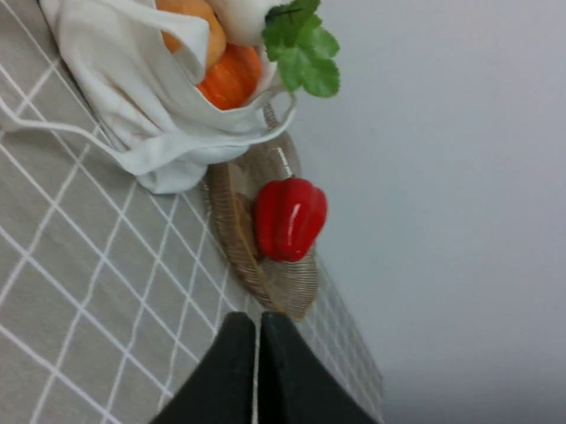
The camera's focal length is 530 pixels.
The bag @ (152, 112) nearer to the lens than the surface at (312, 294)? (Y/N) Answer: Y
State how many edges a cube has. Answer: A cube has 12 edges.
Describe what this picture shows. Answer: A pale bag holding orange items, with green leaves at its edge, sits near a red bell pepper on a brown tray, all on a grey surface with light lines, with dark gripper fingers at the bottom.
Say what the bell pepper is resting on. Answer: A brown tray
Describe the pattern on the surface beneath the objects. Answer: It is grey with a grid of light crossing lines.
